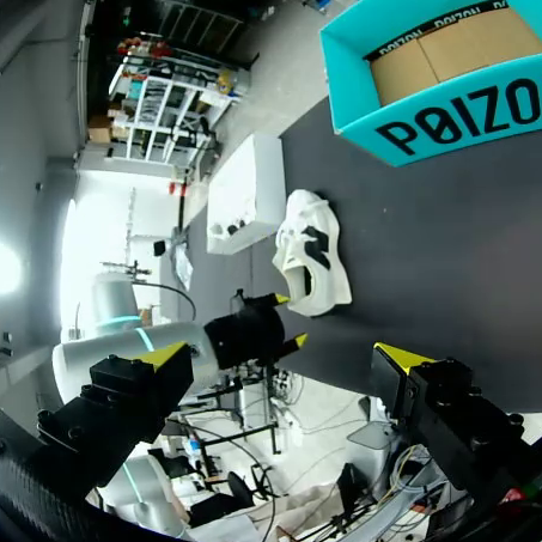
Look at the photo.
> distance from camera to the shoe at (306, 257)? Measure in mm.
478
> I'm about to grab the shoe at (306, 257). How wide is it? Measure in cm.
13.7
